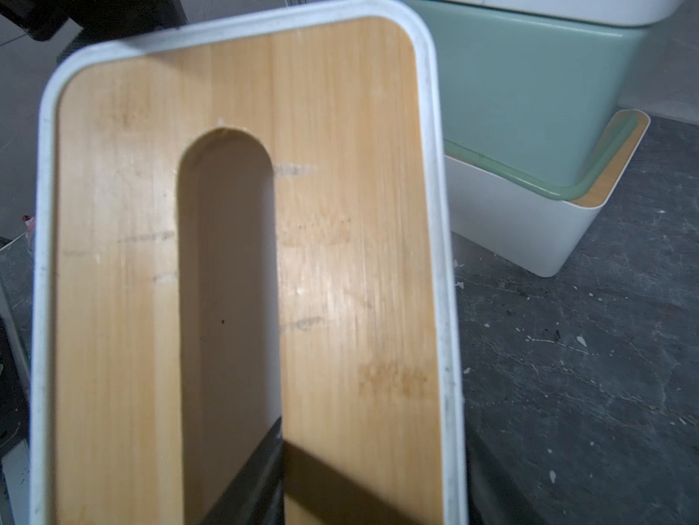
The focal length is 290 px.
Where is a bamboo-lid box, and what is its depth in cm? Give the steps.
Position in the image: (349, 226)
Edge pixels: (37, 263), (451, 263)
Apparent size = 451 - 37 = 414 px
Physical size ~ 11.8 cm
Distance from the camera = focal length * physical size / apparent size = 290 * 11.8 / 414 = 8.3 cm
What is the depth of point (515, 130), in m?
0.206
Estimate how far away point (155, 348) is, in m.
0.081
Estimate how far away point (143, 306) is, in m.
0.083
